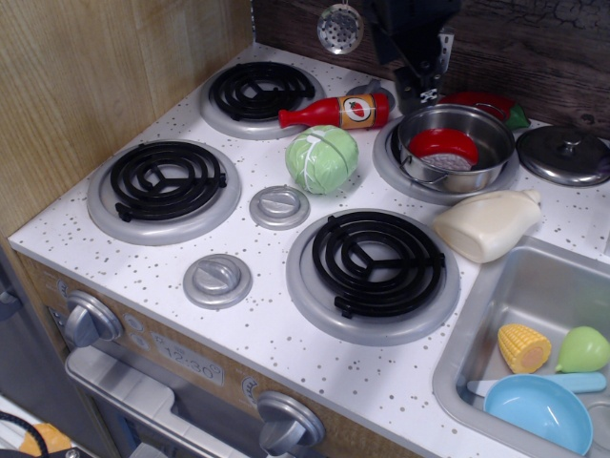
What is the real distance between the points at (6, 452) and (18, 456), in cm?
0.7
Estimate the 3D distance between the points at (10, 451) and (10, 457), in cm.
0.3
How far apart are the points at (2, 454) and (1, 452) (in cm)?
0.1
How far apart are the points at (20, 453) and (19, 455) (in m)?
0.001
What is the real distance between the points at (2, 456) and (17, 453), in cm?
0.7
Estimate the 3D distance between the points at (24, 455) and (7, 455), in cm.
0.8
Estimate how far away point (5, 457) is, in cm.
26.9
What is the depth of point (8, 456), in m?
0.270
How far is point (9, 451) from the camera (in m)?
0.271
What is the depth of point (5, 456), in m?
0.270
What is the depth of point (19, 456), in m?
0.270
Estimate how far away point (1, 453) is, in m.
0.271
